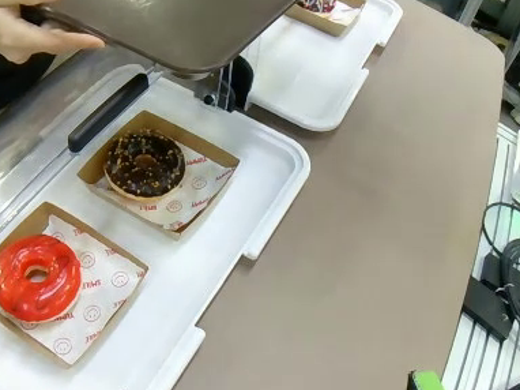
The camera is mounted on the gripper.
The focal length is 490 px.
Question: With x increasing rightward in the image, would sorting the list [the red-glazed donut seen at column 29, row 299, the chocolate donut seen at column 143, row 168] by ascending x leave it unchanged?
Answer: yes

Question: If you traced a finger across the picture starting from its left side, would it hit the chocolate donut seen at column 143, row 168 after the red-glazed donut seen at column 29, row 299?
Answer: yes

